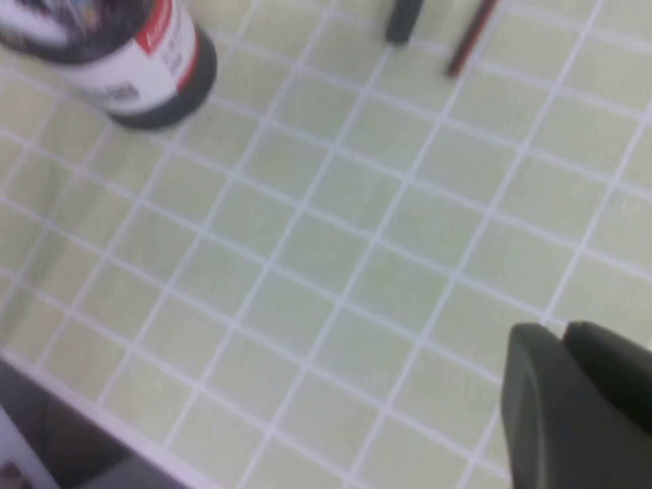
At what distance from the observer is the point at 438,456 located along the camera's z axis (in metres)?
0.30

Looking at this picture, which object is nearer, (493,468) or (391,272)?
(493,468)

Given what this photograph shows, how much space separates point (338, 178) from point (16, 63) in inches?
9.82

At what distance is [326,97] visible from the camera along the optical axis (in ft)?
1.21

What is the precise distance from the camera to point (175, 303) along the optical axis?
357 mm

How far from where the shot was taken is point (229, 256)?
357 mm

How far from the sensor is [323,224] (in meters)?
0.35

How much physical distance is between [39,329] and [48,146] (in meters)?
0.12

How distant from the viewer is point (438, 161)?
1.124 ft

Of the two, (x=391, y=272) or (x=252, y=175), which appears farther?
(x=252, y=175)

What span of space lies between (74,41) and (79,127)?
0.11 m

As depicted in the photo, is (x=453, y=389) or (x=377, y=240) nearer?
(x=453, y=389)

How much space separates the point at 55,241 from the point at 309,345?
17.7 centimetres

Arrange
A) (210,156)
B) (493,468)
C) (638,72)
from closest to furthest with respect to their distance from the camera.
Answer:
(493,468) → (638,72) → (210,156)

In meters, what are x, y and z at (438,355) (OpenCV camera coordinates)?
(0.062, 0.053, 0.316)

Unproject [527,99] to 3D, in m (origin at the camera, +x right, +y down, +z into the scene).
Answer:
(0.115, -0.084, 0.341)

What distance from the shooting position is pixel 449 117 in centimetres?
34.8

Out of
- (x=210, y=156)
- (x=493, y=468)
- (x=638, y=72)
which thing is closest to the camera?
(x=493, y=468)

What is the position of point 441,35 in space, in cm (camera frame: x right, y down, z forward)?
(7.2, -12.7, 36.3)

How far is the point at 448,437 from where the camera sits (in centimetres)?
30.5

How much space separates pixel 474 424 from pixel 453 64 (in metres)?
0.20

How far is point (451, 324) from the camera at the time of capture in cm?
31.8

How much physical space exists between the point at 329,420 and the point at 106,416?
0.13m
